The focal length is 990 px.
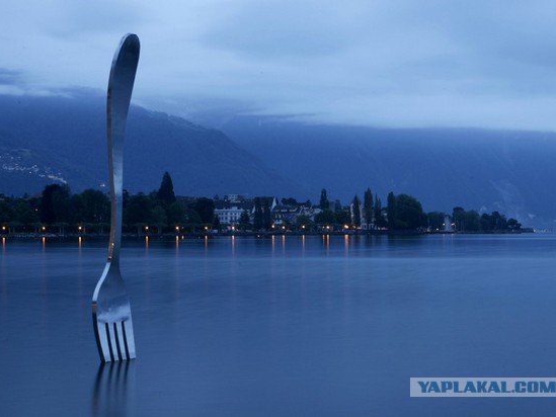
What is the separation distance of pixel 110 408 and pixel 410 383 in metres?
5.22

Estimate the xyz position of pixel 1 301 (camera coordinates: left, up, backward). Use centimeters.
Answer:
(941, -315, -3364)

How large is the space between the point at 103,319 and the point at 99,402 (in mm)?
2041

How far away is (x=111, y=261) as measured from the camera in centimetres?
1710

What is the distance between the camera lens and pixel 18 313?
95.1ft

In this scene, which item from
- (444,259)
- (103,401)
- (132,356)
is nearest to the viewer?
(103,401)

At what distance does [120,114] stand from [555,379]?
893 cm

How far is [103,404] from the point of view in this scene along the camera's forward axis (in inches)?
601

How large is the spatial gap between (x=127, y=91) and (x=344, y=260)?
58.7 m

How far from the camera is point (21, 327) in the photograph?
2506 centimetres

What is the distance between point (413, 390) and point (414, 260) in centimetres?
5910

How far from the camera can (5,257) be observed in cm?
7821

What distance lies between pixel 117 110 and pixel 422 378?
7.10 m

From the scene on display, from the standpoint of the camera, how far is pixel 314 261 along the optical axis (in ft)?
236

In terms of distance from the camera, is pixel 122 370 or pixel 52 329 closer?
pixel 122 370

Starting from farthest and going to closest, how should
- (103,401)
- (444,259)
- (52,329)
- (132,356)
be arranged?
(444,259) > (52,329) > (132,356) > (103,401)

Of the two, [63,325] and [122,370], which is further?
[63,325]

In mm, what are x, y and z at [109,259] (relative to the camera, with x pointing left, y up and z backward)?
(2925, -890, -17205)

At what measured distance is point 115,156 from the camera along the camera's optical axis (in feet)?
56.0

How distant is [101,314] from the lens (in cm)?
1694

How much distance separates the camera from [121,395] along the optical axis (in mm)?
15832

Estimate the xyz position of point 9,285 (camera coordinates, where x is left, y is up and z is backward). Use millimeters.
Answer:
(11365, -3281, -41854)

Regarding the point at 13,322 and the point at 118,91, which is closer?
the point at 118,91
